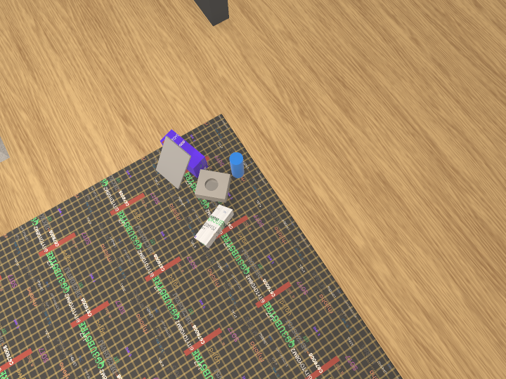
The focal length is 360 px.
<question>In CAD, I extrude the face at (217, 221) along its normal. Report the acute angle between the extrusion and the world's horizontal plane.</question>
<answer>41 degrees.</answer>
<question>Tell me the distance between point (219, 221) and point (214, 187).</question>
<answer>3 in.</answer>
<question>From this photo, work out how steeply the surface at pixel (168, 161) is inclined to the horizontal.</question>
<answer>54 degrees.</answer>
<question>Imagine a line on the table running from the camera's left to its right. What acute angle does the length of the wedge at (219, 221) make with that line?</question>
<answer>55 degrees.</answer>
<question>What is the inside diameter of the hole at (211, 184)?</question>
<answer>1 in.</answer>
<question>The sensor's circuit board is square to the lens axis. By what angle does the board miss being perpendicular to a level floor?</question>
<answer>73 degrees.</answer>
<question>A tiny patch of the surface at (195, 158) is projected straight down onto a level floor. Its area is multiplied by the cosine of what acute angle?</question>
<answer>1 degree.</answer>
